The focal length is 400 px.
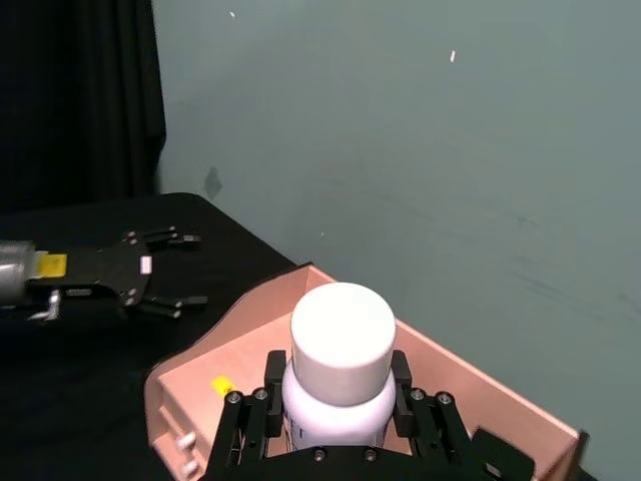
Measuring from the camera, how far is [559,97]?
0.36 meters

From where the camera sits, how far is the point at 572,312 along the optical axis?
394mm

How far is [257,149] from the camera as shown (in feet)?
2.34

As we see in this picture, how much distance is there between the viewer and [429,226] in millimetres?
494

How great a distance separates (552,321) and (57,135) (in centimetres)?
102.8

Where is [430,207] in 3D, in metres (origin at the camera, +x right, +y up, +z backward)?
(0.139, 0.040, -0.487)

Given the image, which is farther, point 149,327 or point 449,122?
point 149,327

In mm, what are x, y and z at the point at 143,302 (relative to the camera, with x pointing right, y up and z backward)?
(-157, -56, -355)

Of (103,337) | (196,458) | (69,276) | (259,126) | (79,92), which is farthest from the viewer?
(79,92)

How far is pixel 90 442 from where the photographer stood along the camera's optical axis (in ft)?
1.17

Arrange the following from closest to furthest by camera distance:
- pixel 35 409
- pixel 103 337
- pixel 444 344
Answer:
1. pixel 35 409
2. pixel 103 337
3. pixel 444 344

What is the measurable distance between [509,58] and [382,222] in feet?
0.80

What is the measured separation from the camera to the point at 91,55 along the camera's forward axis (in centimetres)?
85.2

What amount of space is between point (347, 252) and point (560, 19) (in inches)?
14.84

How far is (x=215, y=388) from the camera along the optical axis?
0.33m

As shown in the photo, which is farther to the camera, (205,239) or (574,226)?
(205,239)

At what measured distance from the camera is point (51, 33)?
0.82 m

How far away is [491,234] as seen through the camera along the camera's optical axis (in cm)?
43.9

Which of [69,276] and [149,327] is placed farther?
[149,327]

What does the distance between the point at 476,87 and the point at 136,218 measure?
62.8 centimetres

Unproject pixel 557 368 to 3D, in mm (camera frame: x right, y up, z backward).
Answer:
(255, -136, -417)

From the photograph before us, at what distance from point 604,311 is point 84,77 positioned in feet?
3.38

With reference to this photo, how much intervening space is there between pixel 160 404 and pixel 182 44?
0.75 m
